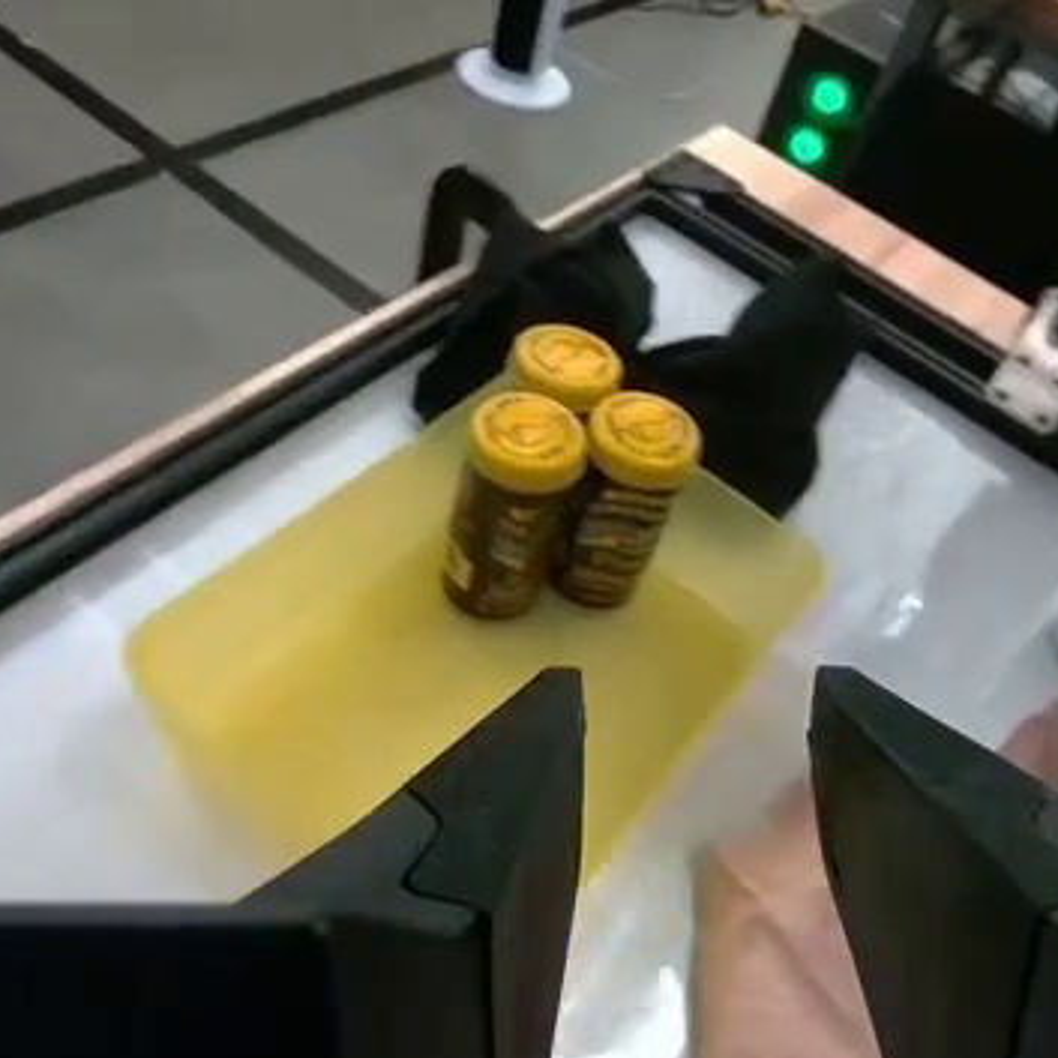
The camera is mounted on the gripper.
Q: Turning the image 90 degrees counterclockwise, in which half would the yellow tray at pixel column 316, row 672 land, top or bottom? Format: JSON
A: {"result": "bottom"}
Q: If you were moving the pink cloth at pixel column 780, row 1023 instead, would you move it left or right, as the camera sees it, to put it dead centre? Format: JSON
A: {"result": "left"}
